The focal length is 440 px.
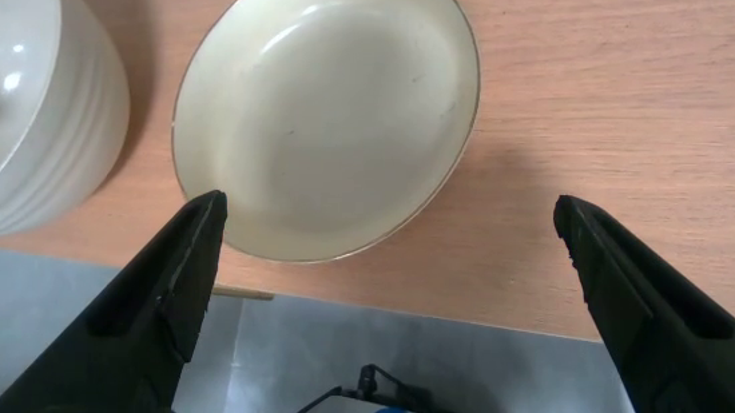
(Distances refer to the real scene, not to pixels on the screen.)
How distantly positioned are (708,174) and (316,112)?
173 millimetres

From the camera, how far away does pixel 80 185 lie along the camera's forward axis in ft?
0.72

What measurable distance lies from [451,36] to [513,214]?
0.08m

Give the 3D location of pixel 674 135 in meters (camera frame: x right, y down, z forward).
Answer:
(0.125, -0.029, 0.178)

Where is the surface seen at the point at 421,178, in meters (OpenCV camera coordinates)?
(0.025, -0.013, 0.202)

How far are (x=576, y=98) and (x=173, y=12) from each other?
0.26 meters

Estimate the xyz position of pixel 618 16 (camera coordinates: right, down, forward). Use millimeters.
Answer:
(115, -87, 201)

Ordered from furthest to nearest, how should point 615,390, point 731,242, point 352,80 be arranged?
point 615,390, point 352,80, point 731,242

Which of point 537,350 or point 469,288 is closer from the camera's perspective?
point 469,288

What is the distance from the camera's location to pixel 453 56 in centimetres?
19.5

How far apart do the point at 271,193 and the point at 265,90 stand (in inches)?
2.25

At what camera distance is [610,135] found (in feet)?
0.61

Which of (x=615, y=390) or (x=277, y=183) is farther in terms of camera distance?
(x=615, y=390)

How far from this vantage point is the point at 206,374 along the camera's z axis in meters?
0.93

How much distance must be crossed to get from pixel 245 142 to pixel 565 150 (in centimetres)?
15.6

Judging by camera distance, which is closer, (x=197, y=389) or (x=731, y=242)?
(x=731, y=242)

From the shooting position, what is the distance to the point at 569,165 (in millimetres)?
187

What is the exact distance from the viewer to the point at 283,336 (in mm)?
999

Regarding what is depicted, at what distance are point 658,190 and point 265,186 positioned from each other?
175mm

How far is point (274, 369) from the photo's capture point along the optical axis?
989 millimetres

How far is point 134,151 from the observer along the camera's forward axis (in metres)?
0.27

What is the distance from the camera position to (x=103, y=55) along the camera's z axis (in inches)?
8.25

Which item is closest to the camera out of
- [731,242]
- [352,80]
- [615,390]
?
[731,242]
